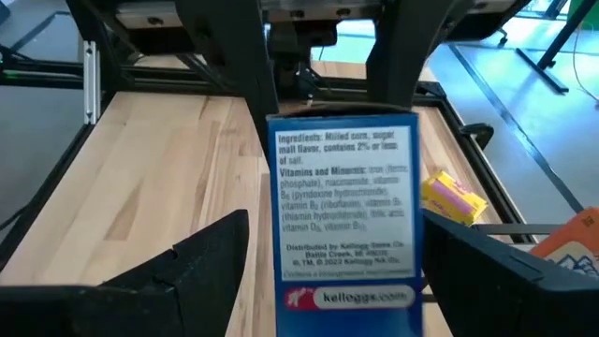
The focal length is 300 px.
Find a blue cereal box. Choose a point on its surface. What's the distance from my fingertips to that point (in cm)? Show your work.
Where the fingertips would meet: at (334, 220), depth ≈ 10.9 cm
Blue cereal box: at (343, 158), depth ≈ 8.3 cm
Ahead = object depth − fingertip depth = 8.3 − 10.9 = -2.6 cm
Right of the fingertips ≈ 0.0 cm
Down from the fingertips ≈ -2.1 cm
Straight-line distance = √(ahead² + right² + down²) = √((-2.6)² + 0.0² + (-2.1)²) = 3.3 cm
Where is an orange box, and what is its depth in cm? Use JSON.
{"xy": [568, 248], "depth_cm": 20.1}
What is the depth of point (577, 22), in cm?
264.5
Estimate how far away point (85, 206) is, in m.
0.454
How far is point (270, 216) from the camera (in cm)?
47.5
